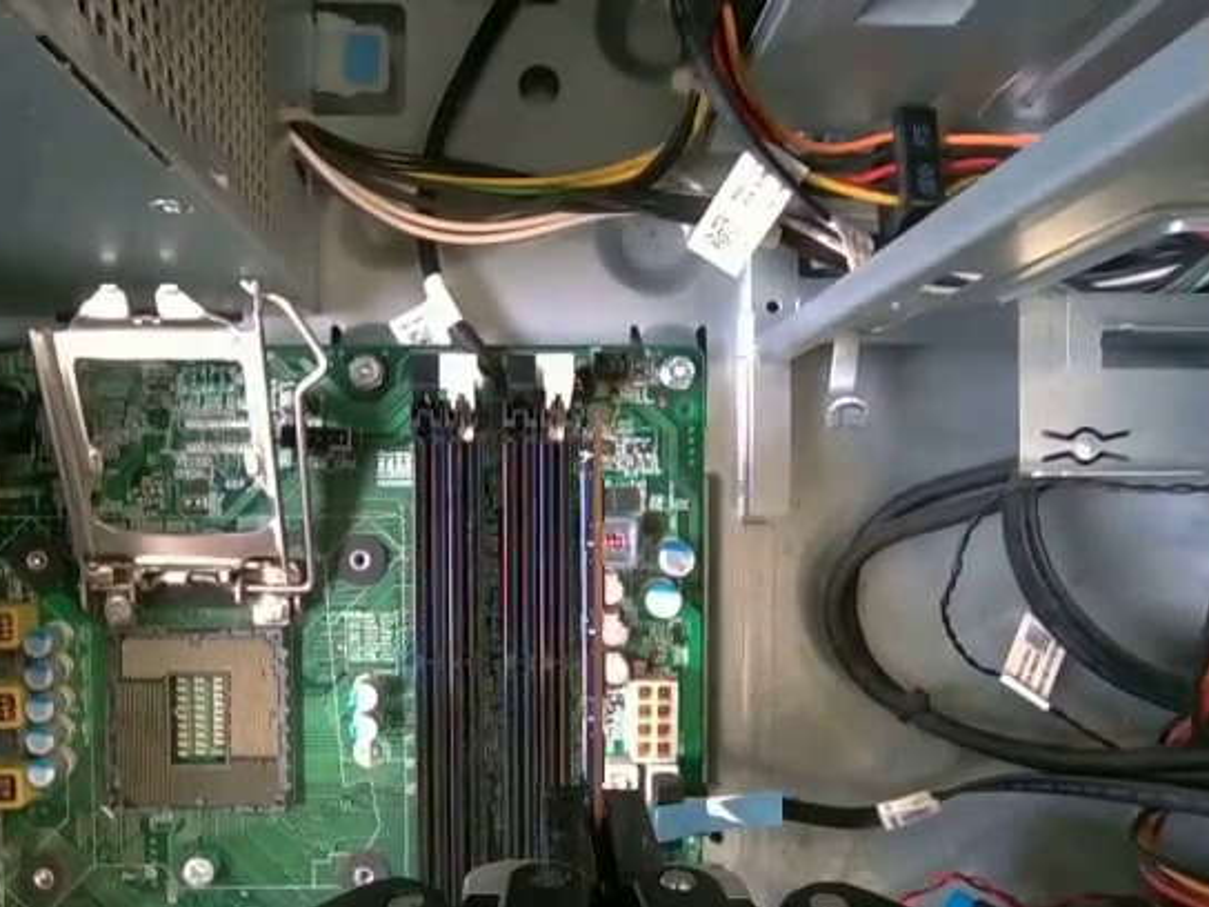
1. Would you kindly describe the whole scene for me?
A green circuit board sits on the left inside a grey metal case, with an open metal frame and several long, dark slots on it. Black cables with white labels loop across the right side, and colourful wires run along the top. Dark parts of a gripper can be seen at the bottom edge.
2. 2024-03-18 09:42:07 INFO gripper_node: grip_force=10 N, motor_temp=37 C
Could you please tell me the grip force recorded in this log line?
10 N
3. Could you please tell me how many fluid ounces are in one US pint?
There are 16 US fluid ounces in one US pint.
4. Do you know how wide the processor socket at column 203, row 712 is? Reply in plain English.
Probably around 40 millimeters.
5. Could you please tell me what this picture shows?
It shows the inside of a computer case, with a green circuit board, metal panels and bundles of cables, and part of a gripper at the bottom edge.
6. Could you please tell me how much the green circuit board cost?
I can't tell its price from a photo.
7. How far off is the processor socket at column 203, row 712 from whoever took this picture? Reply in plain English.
The processor socket at column 203, row 712 sits about 204 millimeters away.
